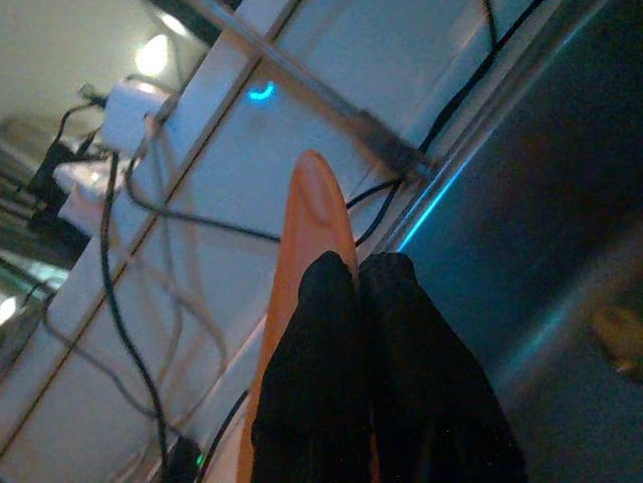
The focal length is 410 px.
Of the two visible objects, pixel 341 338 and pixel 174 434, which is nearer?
pixel 341 338

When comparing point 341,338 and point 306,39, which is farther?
point 306,39

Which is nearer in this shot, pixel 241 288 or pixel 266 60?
pixel 266 60

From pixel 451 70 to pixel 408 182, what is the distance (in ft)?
0.434

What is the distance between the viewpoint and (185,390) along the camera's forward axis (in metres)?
0.479

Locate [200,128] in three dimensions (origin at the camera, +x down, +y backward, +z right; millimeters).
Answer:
(-115, -400, -122)

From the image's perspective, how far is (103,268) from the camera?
385mm

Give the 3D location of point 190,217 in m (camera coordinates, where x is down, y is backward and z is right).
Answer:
(-0.028, -0.419, -0.137)

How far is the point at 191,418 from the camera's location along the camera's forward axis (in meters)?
0.486

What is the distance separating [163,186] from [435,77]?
30.4 centimetres

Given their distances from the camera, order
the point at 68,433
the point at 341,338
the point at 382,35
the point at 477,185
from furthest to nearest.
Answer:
the point at 68,433, the point at 382,35, the point at 477,185, the point at 341,338

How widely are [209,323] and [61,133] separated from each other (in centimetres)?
28.2

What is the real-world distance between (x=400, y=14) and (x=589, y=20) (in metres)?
0.169

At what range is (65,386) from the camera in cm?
46.2

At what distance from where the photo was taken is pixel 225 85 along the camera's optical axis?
39.2 cm

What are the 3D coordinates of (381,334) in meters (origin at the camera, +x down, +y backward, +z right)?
(0.016, -0.070, 0.010)

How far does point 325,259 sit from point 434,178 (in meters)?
0.298

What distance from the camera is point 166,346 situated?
458mm

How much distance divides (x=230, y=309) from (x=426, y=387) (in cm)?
42.1

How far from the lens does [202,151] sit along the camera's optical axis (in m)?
0.407

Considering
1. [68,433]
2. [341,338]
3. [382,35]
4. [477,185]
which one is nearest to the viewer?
[341,338]

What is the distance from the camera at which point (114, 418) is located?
18.70 inches

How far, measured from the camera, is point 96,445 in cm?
48.4
